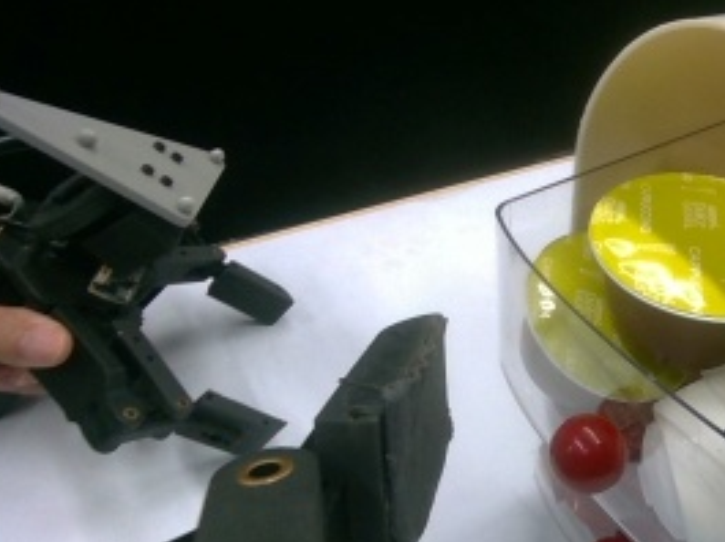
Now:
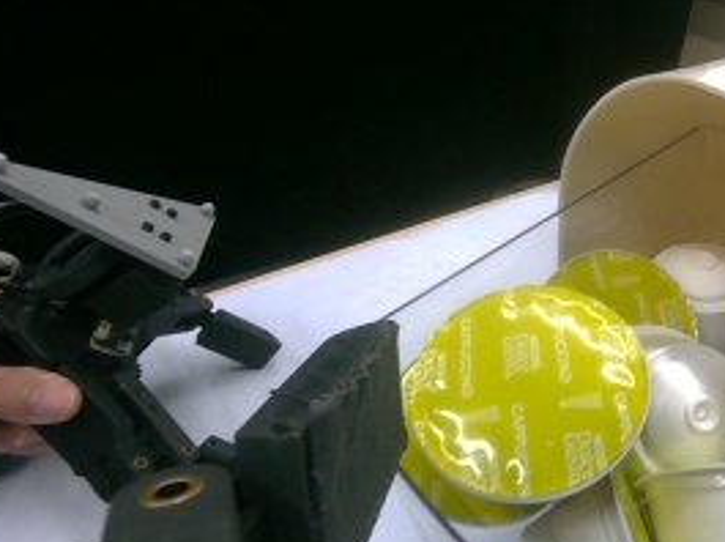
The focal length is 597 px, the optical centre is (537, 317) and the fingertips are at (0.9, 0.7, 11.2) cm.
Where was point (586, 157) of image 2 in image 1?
[611, 113]
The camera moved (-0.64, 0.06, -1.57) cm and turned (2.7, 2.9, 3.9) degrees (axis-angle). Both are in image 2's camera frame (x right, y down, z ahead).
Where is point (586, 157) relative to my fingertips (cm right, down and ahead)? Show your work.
Same point in image 1: (611, 113)
Lens distortion: small
With the camera's turn undone = (611, 113) rotated by (-2.7, -2.9, -3.9) degrees = (567, 141)
Shift in x = 567 - 586 = -19 px
Pixels from centre = 567 - 537 = 30 px
Depth = (focal length × move right - pixels from centre × move ahead) / shift = (597 × (-0.64) - 30 × (-1.57)) / (-19) = (-382.08 - (-47.1)) / (-19) = -334.98 / (-19) = 17.6 cm
Right of the camera = (x - centre x) × depth / focal length = (586 - 537) × 17.6 / 597 = 1.4 cm
Down from the camera = (y - centre y) × depth / focal length = (157 - 317) × 17.6 / 597 = -4.7 cm
Offset = (right, down, depth) - fingertips = (1.4, -4.7, 17.6) - (0.9, 0.7, 11.2) = (0.5, -5.4, 6.4) cm
Between the fingers? no
